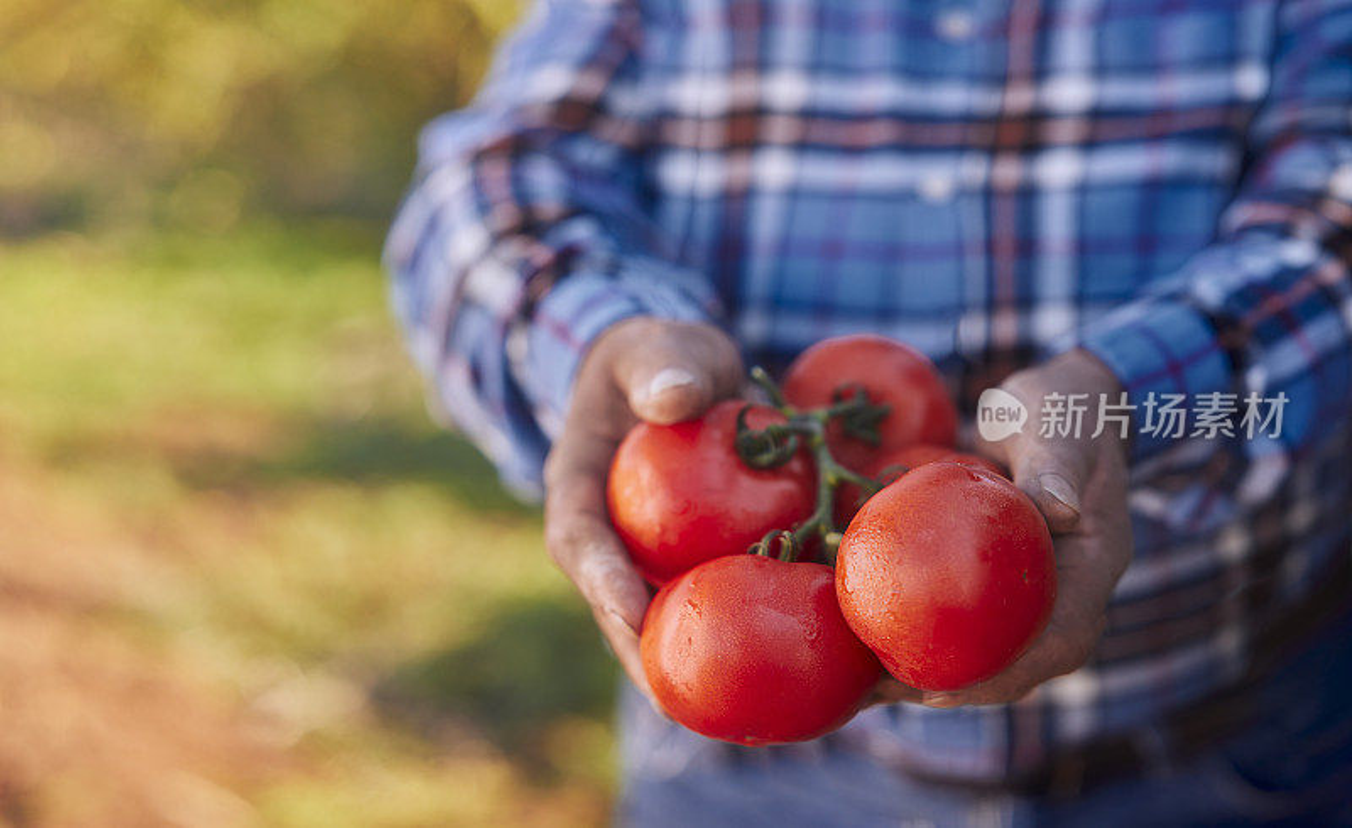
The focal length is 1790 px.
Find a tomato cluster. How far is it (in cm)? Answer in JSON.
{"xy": [790, 509], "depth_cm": 59.5}
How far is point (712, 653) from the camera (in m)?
0.556
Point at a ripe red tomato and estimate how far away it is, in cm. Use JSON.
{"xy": [754, 651], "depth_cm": 55.5}
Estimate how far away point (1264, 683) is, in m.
0.747
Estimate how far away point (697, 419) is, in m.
0.603
